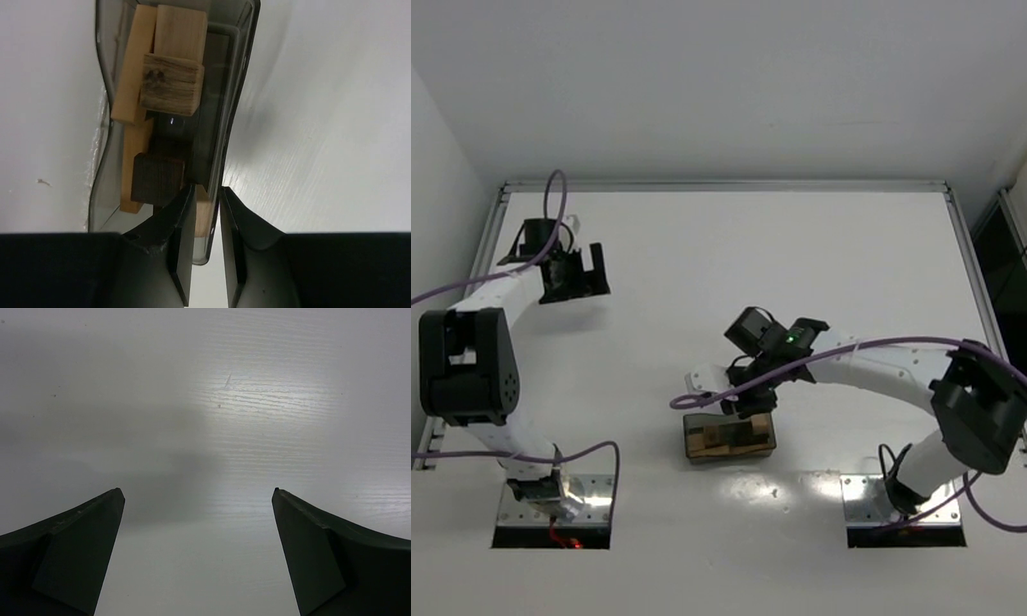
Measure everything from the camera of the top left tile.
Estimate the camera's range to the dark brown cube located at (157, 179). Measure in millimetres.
roughly 150 mm
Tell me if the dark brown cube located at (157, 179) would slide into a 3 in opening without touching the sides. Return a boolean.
true
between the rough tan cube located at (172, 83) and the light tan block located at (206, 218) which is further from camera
the light tan block
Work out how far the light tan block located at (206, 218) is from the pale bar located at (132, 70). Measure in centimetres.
roughly 10.6 cm
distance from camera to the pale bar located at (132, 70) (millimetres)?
roughly 151 mm
